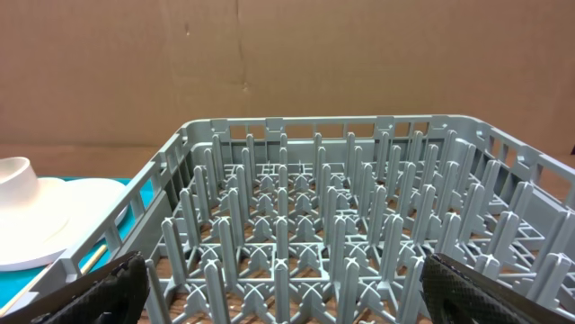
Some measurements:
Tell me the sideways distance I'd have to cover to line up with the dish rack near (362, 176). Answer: Right 10.8 cm.
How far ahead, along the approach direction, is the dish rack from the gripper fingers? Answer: 29.7 cm.
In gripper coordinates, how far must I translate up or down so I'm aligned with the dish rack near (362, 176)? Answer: Down 12.2 cm.
